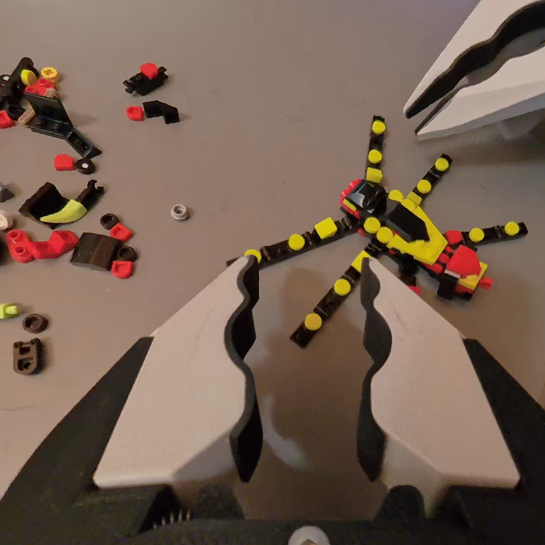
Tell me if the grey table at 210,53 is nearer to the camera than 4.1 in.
No
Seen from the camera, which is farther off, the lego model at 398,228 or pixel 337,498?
The lego model at 398,228
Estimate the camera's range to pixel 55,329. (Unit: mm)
163 mm
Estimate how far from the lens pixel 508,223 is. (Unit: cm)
20.4 cm
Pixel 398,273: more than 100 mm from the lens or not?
Yes
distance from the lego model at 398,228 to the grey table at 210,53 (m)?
0.169 m
